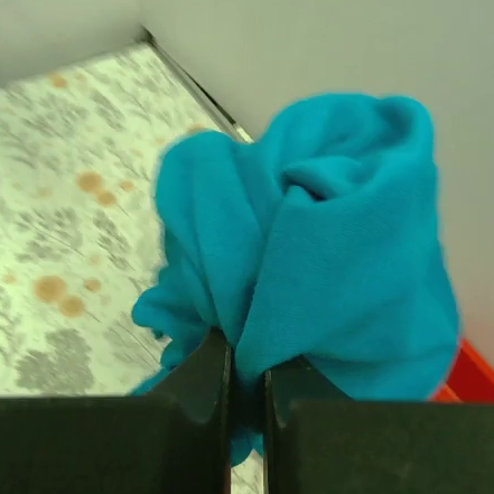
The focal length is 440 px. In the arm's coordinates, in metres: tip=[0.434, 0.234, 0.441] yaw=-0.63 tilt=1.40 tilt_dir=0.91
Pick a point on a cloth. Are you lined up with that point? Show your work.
Cloth: pixel (303, 247)
Going straight down, the gripper lands at: (250, 319)
Gap right in the image ~ 0.004 m
Gap up in the image ~ -0.003 m
Image right, in the arm's axes = (cos(yaw), sin(yaw)) = (cos(-0.63), sin(-0.63)) = (0.808, -0.589)
Image up, in the arm's axes = (-sin(yaw), cos(yaw)) = (0.589, 0.808)
Move = gap right * image right + gap up * image up = 0.004 * (0.808, -0.589) + (-0.003) * (0.589, 0.808) = (0.001, -0.005) m
New position = tip + move = (0.434, 0.234) + (0.001, -0.005) = (0.435, 0.229) m
Length of the move = sqrt(0.001**2 + (-0.005)**2) = 0.005 m
Lined up (within 0.02 m)? 0.005 < 0.02, so yes
